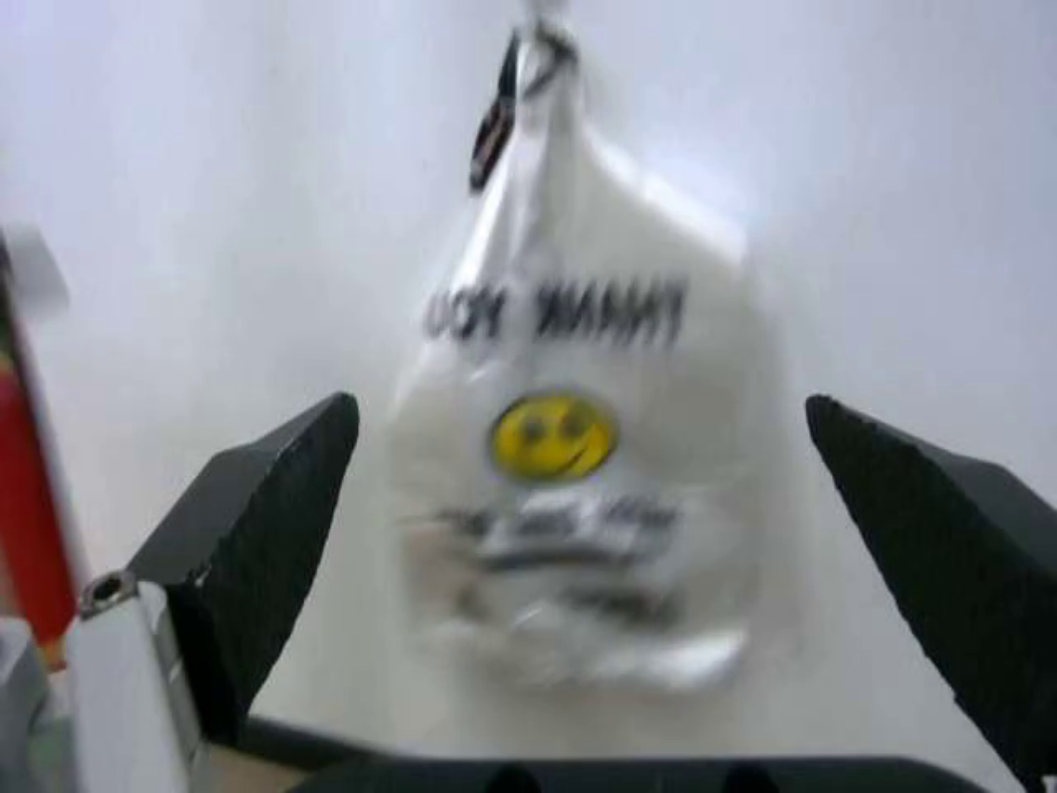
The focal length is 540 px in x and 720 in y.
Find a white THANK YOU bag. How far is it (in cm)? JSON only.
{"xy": [562, 446], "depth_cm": 47.9}
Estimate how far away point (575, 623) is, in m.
0.489
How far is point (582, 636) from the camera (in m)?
0.489
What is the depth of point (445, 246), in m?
0.504
